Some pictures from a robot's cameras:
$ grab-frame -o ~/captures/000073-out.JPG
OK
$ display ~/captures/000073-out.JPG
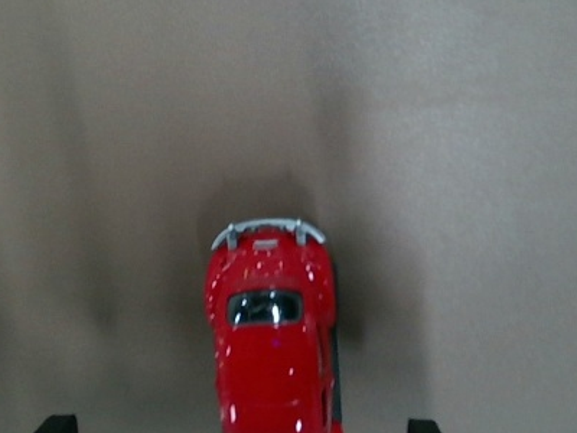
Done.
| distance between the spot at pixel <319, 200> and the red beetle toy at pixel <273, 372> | 6.3cm |
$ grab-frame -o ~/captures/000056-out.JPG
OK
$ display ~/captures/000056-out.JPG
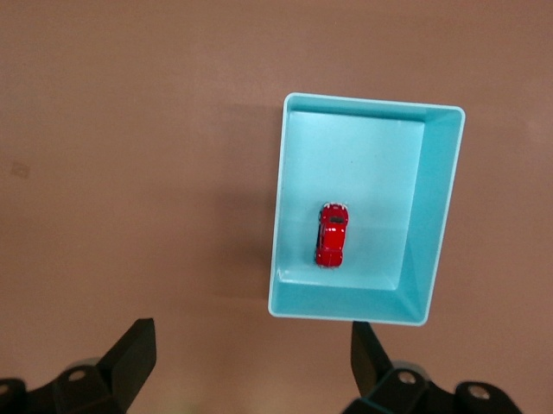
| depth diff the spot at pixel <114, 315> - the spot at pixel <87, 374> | 49.8cm |
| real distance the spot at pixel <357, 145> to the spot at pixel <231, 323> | 38.6cm |
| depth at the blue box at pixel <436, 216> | 48.3cm |
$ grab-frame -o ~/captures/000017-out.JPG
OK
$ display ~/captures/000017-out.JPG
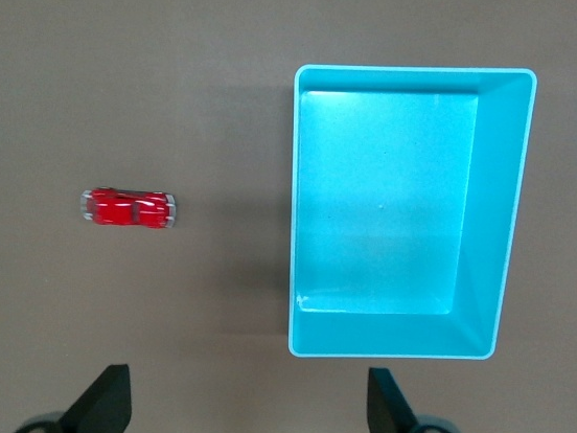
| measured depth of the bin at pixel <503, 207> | 44.9cm |
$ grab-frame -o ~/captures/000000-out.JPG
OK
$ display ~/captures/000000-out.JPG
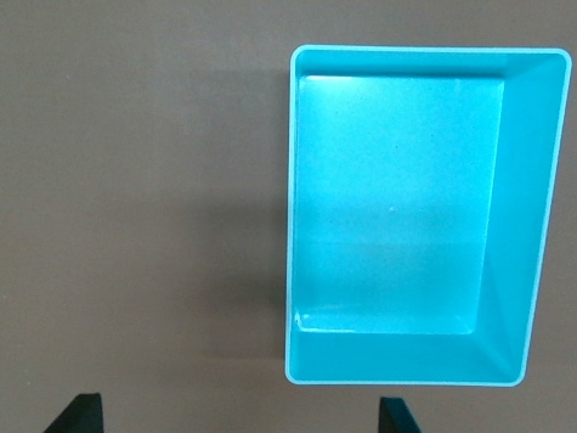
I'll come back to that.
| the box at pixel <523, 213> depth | 46.9cm |
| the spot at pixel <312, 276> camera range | 54.7cm |
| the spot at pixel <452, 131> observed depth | 51.7cm |
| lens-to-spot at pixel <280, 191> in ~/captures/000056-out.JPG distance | 46.1cm |
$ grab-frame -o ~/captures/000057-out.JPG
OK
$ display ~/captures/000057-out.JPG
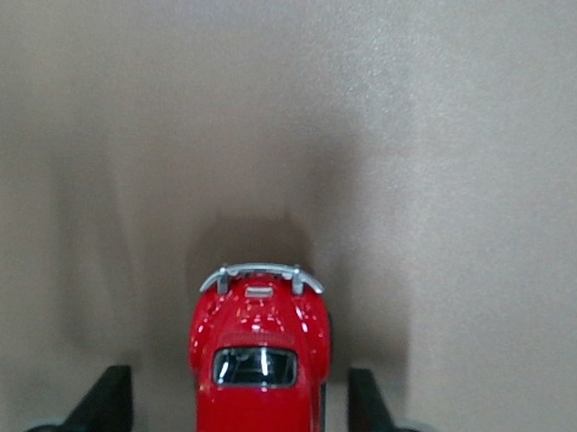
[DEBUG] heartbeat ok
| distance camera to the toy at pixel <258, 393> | 12.3cm |
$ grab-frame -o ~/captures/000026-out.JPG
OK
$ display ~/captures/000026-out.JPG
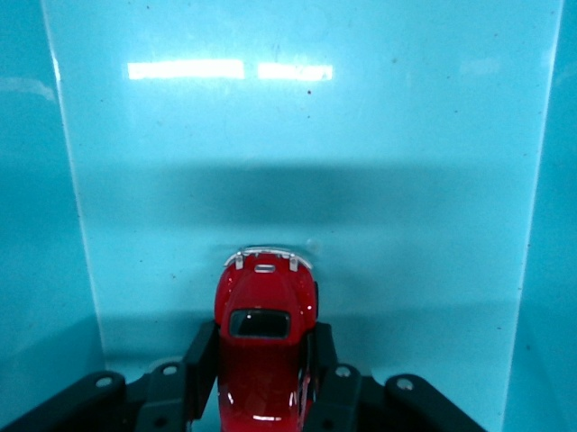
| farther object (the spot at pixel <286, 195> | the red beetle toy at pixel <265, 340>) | the spot at pixel <286, 195> |
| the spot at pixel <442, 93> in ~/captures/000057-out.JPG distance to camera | 14.7cm |
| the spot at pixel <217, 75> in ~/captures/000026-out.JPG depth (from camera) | 14.9cm |
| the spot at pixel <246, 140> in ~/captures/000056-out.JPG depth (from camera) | 54.1cm |
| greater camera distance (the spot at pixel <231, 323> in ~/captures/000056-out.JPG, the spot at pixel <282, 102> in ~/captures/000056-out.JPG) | the spot at pixel <231, 323> in ~/captures/000056-out.JPG |
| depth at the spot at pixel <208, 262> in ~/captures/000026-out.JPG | 16.8cm |
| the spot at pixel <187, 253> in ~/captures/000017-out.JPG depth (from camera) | 54.2cm |
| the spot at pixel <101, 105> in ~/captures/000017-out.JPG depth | 50.2cm |
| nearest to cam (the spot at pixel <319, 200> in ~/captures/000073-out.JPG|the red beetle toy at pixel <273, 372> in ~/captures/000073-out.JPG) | the red beetle toy at pixel <273, 372> in ~/captures/000073-out.JPG |
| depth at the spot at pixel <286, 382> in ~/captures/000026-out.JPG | 13.3cm |
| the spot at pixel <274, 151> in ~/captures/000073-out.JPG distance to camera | 19.5cm |
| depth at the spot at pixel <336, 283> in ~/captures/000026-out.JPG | 17.3cm |
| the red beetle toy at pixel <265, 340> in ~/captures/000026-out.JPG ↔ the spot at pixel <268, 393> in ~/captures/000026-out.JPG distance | 2.0cm |
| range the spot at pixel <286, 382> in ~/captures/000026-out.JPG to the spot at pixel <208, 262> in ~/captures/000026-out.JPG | 6.6cm |
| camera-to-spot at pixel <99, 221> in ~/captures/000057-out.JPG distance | 15.6cm |
